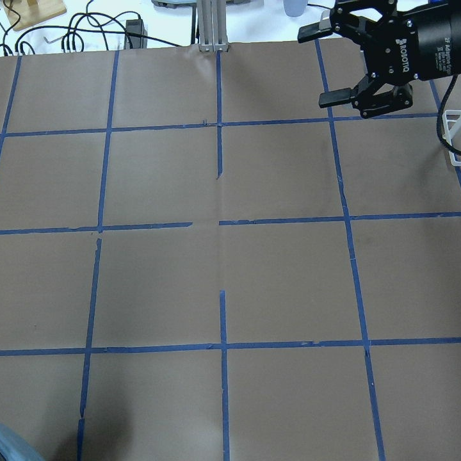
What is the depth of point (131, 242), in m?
0.875
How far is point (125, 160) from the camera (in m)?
0.954
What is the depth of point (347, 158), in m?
0.933
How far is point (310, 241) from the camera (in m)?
0.862
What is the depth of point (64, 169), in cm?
95.5
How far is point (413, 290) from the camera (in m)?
0.807
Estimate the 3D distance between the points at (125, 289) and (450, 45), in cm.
63.5
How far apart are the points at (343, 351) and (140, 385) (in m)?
0.354
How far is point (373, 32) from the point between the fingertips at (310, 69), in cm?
8.2
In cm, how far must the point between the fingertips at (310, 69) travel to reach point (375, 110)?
9.1
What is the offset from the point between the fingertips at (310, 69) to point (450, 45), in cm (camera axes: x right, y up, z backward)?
11.2, -1.1, 9.6
